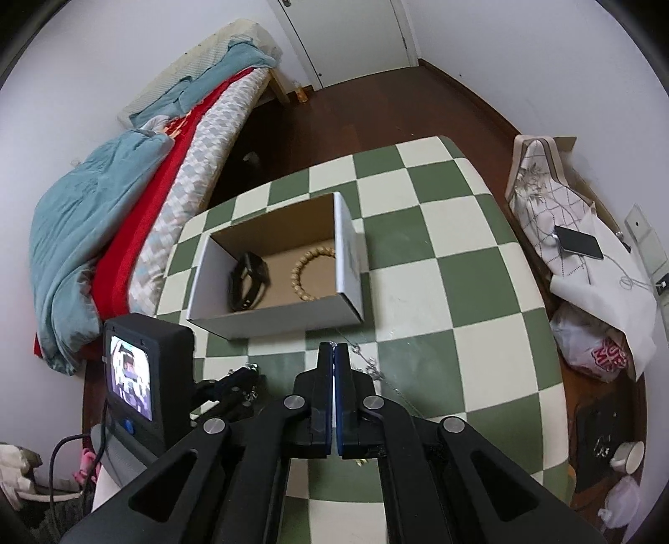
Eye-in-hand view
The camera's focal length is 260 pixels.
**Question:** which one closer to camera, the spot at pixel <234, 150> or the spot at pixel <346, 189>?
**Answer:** The spot at pixel <346, 189>.

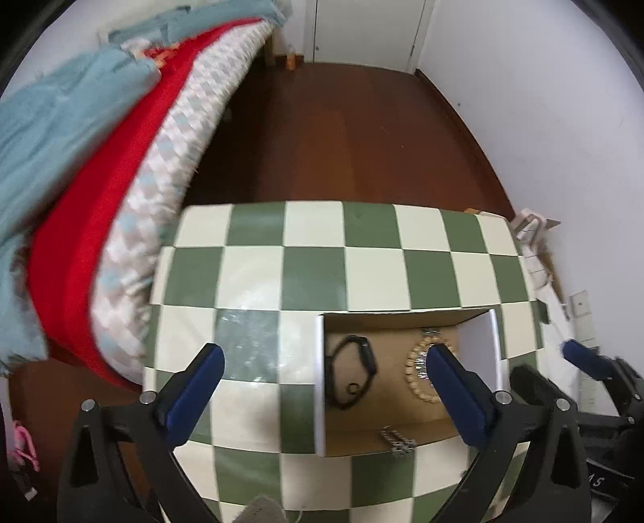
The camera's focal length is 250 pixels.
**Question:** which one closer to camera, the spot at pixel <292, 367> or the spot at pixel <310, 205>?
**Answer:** The spot at pixel <292, 367>.

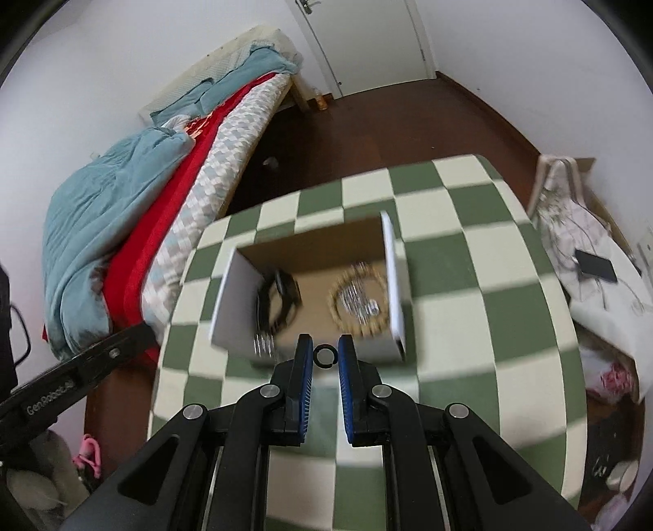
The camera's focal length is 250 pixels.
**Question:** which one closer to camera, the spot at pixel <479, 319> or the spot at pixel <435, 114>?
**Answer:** The spot at pixel <479, 319>.

